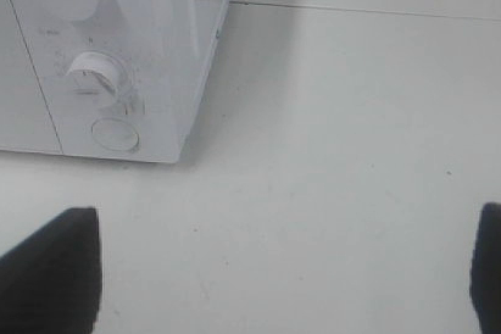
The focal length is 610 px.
### the dial at column 99, row 77 or the round button at column 112, row 133 nearer to camera
The dial.

### Tell me how wide the round button at column 112, row 133 is. Roughly is fine.
4 cm.

### Let's figure out how wide the dial at column 99, row 77 is. Roughly is fine.
4 cm.

